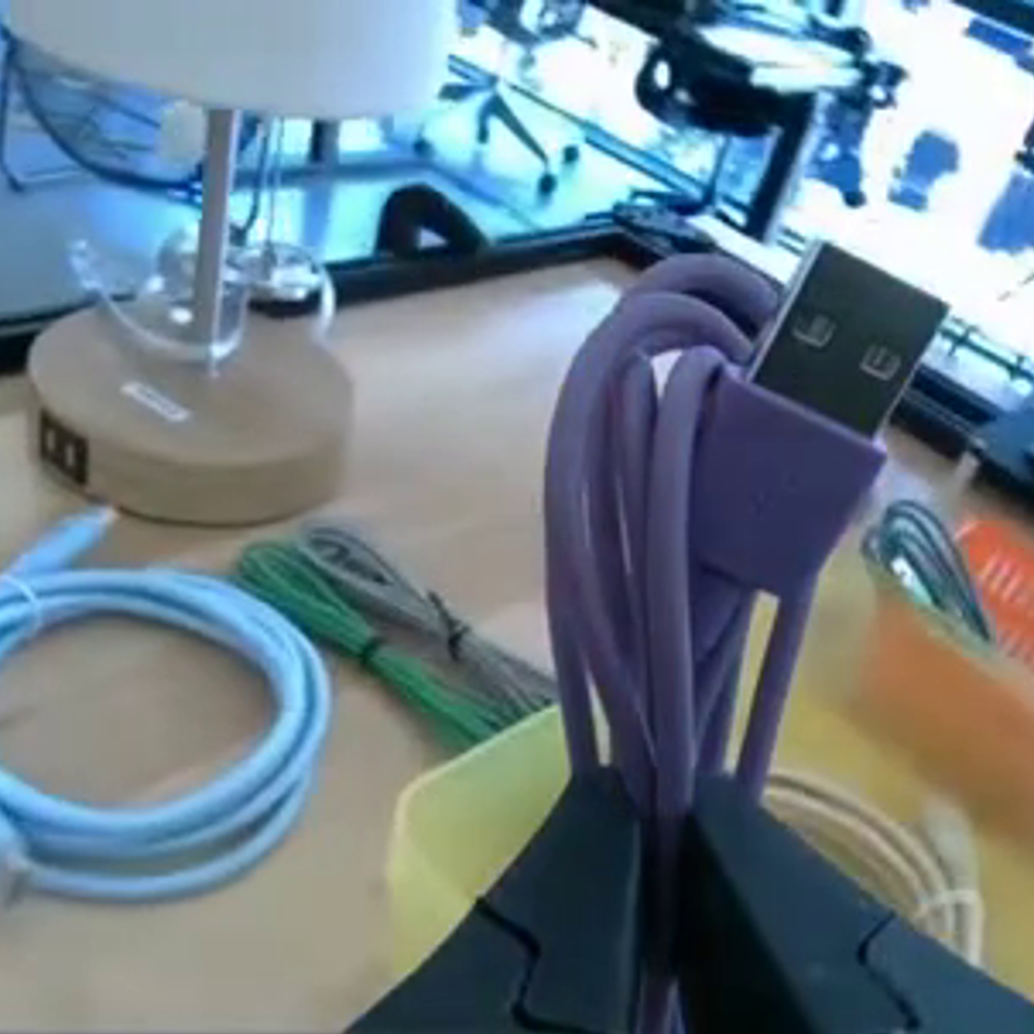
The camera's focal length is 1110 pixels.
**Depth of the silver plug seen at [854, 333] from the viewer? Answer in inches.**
4.0 inches

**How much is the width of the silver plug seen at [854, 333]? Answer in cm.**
1.3 centimetres

